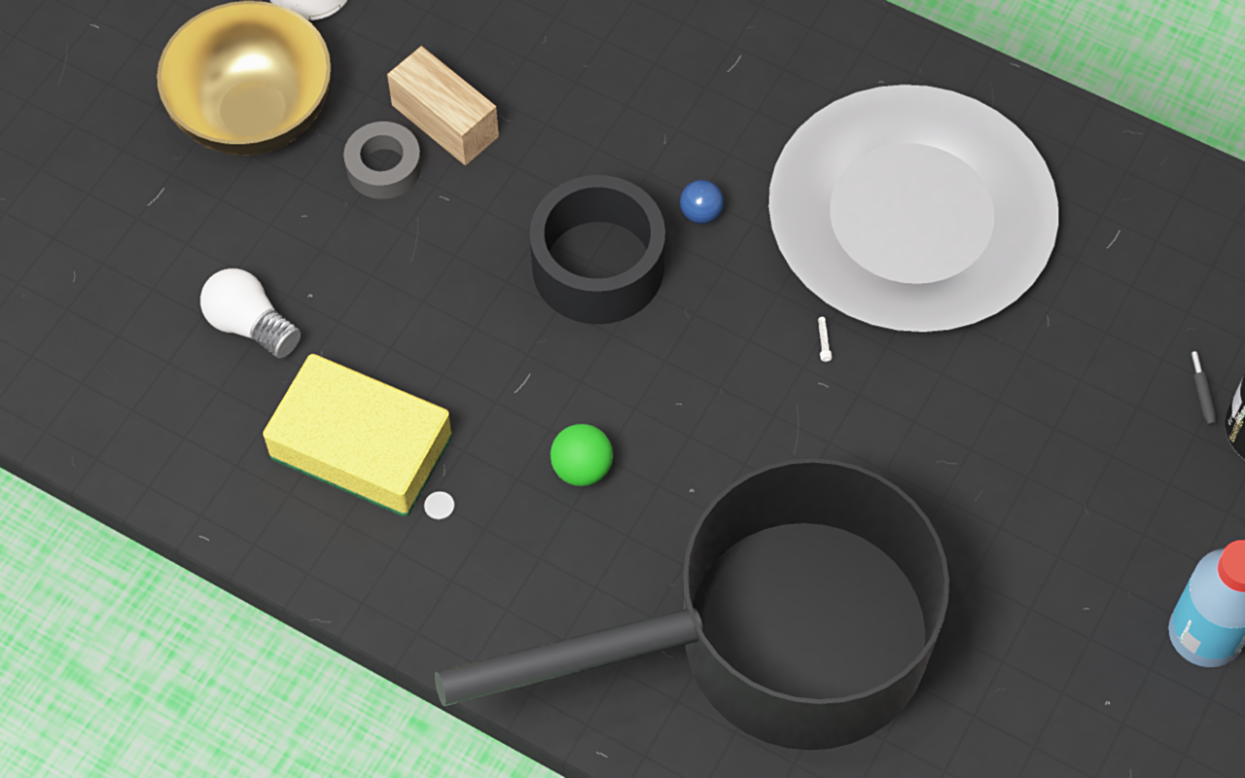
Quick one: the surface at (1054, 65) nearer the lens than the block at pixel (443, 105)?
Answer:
no
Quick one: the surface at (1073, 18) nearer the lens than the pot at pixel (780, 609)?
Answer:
no
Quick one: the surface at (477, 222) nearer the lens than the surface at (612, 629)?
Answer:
no
